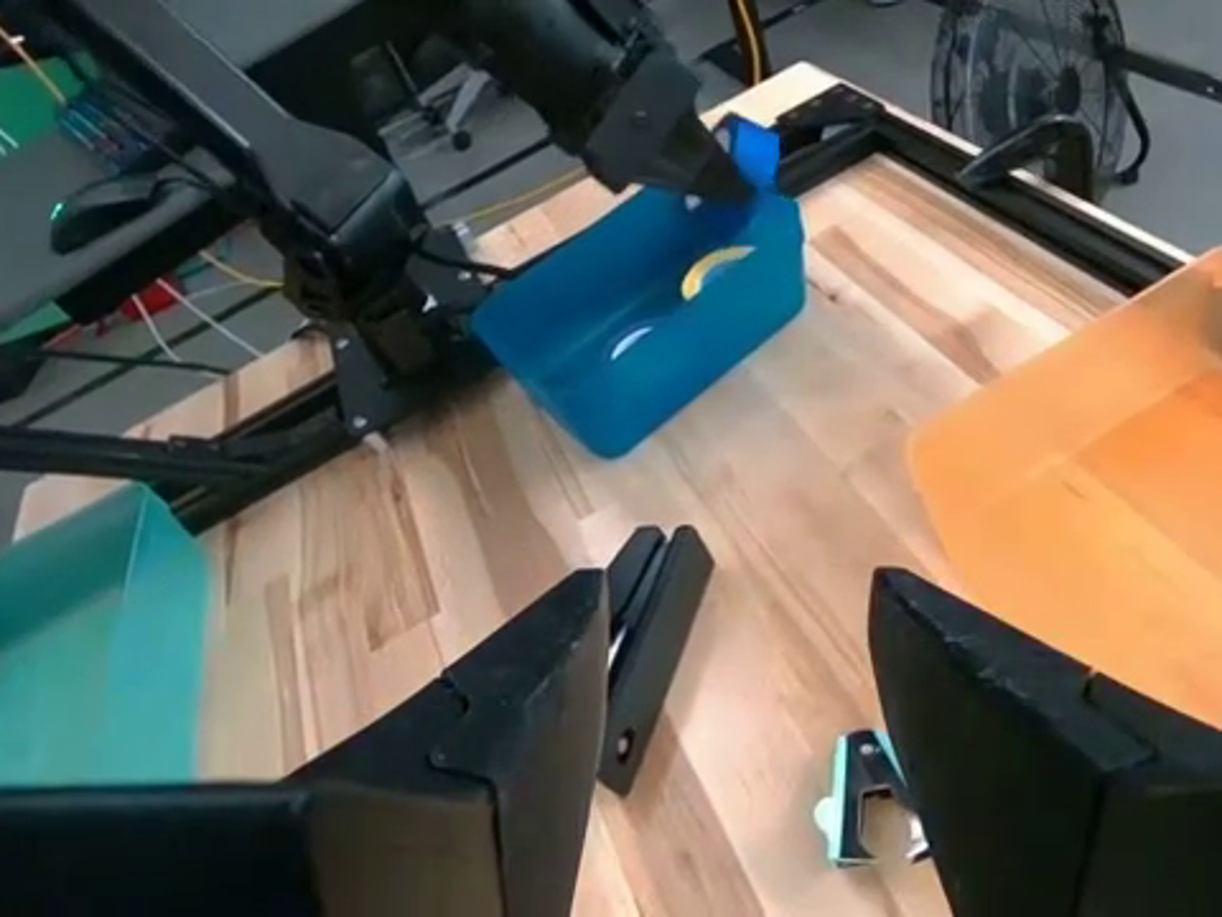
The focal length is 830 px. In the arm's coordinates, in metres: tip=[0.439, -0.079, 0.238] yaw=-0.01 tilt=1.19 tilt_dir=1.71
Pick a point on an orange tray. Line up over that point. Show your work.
Orange tray: pixel (1197, 487)
Going straight down, the gripper lands: below the picture
Gap right in the picture ≈ 0.147 m
Gap up in the picture ≈ 0.183 m
Picture right, in the arm's axes = (cos(yaw), sin(yaw)) = (cos(-0.01), sin(-0.01)) = (1.000, -0.010)
Picture up, in the arm's axes = (-sin(yaw), cos(yaw)) = (0.010, 1.000)
Move = gap right × picture right + gap up × picture up = 0.147 × (1.000, -0.010) + 0.183 × (0.010, 1.000) = (0.149, 0.182) m
Target = tip + move = (0.439, -0.079) + (0.149, 0.182) = (0.588, 0.103) m
Length of the move = √(0.149² + 0.182²) = 0.235 m
Already lined up (within 0.02 m)? 0.235 ≥ 0.02, so no
